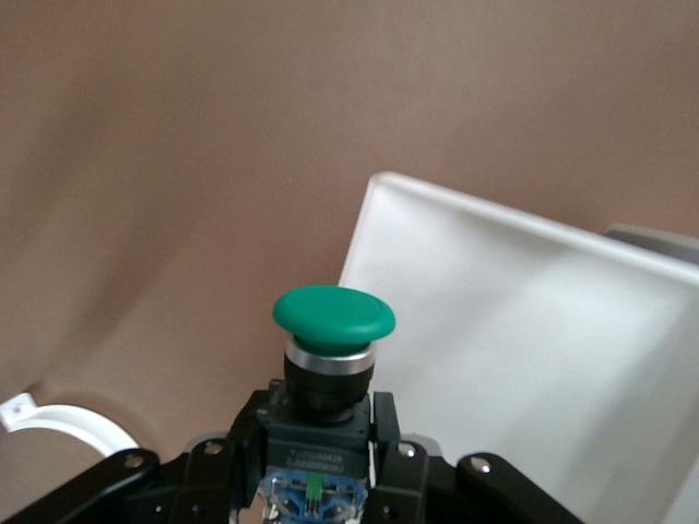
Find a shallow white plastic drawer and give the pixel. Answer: (513,349)
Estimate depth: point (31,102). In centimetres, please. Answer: 32.2 cm
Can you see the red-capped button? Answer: Nope
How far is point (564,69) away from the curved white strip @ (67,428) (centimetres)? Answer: 48.1 cm
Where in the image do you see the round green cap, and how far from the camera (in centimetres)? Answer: (331,328), 13.2 cm
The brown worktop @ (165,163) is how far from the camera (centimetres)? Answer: 32.1 cm
